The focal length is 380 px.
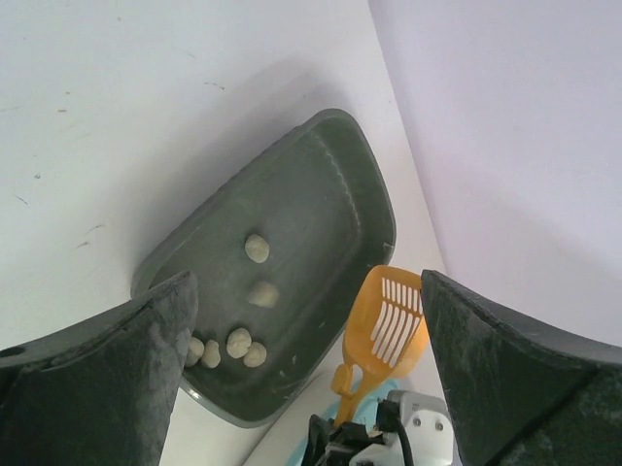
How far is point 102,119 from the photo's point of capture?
333mm

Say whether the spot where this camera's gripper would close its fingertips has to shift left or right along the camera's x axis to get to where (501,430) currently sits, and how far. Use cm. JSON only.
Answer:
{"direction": "right", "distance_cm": 4.6}

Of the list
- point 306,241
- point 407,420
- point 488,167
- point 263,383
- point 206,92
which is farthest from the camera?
point 488,167

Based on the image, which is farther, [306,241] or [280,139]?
[306,241]

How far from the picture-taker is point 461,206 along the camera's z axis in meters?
0.707

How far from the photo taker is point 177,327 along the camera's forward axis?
0.127 m

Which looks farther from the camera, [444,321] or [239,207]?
[239,207]

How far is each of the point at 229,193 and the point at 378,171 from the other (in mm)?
221

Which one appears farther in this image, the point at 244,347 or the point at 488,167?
the point at 488,167

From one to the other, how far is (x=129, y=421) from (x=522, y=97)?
1.935 ft

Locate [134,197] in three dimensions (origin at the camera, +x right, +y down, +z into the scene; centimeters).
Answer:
(-17.2, -3.5, 36.0)

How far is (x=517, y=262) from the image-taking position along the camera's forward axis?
0.707m

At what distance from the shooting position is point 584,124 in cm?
49.1

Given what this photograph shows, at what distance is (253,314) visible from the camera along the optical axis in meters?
0.477

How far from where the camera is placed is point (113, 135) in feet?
1.118

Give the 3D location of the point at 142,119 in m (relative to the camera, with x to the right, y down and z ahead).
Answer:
(-0.163, -0.108, 0.357)

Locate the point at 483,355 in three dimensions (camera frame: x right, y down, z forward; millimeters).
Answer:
(44, 31, 97)

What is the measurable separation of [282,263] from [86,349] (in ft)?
1.387

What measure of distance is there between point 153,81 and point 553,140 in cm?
52.0

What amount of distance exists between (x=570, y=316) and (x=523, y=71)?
0.477m

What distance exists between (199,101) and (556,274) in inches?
25.71

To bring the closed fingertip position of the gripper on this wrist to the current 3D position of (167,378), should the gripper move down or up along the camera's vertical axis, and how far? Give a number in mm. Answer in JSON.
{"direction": "down", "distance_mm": 27}

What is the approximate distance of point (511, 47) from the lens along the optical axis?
487 mm

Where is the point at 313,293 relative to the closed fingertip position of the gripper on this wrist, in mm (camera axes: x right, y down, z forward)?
(1, 68, 396)

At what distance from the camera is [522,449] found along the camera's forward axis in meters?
0.080

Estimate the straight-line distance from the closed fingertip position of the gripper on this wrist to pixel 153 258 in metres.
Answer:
0.230

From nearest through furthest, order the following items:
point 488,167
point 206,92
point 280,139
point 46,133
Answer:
point 46,133, point 206,92, point 280,139, point 488,167
